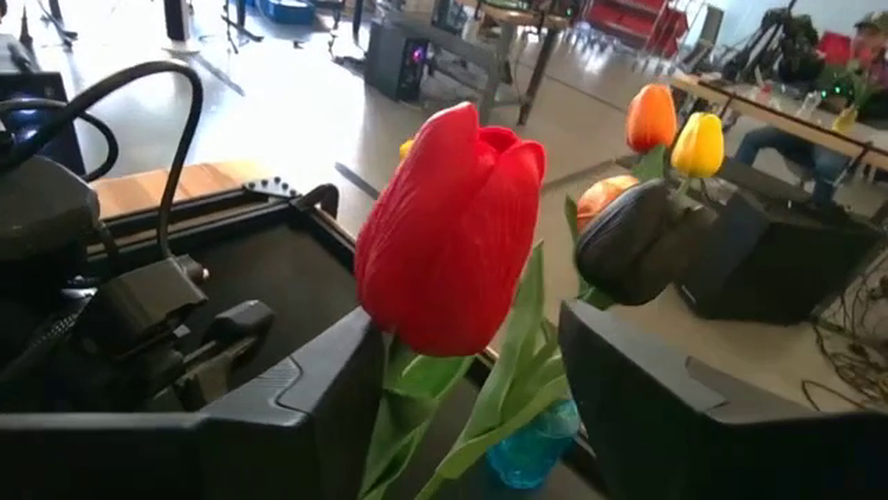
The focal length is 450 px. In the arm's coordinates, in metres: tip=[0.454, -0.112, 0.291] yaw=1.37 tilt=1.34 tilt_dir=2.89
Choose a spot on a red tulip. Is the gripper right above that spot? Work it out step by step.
Red tulip: pixel (451, 228)
Where the gripper would land: (484, 322)
Gap right in the picture ≈ -0.014 m
Gap up in the picture ≈ -0.004 m
Picture right, in the arm's axes = (cos(yaw), sin(yaw)) = (cos(1.37), sin(1.37)) = (0.199, 0.980)
Picture up, in the arm's axes = (-sin(yaw), cos(yaw)) = (-0.980, 0.199)
Move = gap right × picture right + gap up × picture up = -0.014 × (0.199, 0.980) + (-0.004) × (-0.980, 0.199) = (0.001, -0.015) m
Goal = tip + move = (0.454, -0.112) + (0.001, -0.015) = (0.455, -0.127) m
Length of the move = √(0.001² + (-0.015)²) = 0.015 m
Lined up (within 0.02 m)? 0.015 < 0.02, so yes
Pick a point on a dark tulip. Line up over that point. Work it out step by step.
Dark tulip: pixel (632, 243)
Where the gripper would land: (484, 322)
Gap right in the picture ≈ 0.052 m
Gap up in the picture ≈ 0.042 m
Picture right, in the arm's axes = (cos(yaw), sin(yaw)) = (cos(1.37), sin(1.37)) = (0.199, 0.980)
Picture up, in the arm's axes = (-sin(yaw), cos(yaw)) = (-0.980, 0.199)
Move = gap right × picture right + gap up × picture up = 0.052 × (0.199, 0.980) + 0.042 × (-0.980, 0.199) = (-0.031, 0.059) m
Goal = tip + move = (0.454, -0.112) + (-0.031, 0.059) = (0.423, -0.053) m
Length of the move = √((-0.031)² + 0.059²) = 0.067 m
Lined up before the move (within 0.02 m)? 0.067 ≥ 0.02, so no
